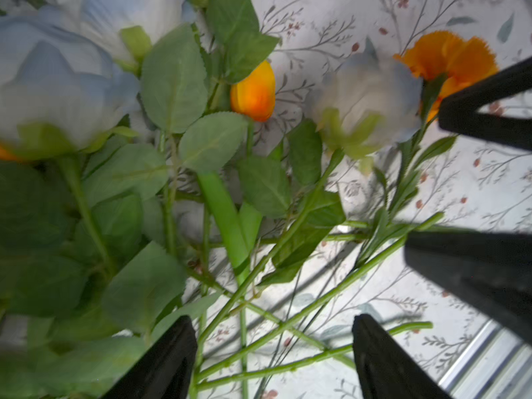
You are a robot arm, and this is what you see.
Operator: how far forward must the claw go to be level with the loose flowers at (229, 221)
A: 5 in B: 3 in C: 2 in
Robot: B
Operator: left or right to line up w/ the loose flowers at (229, 221)?
A: left B: right
Robot: A
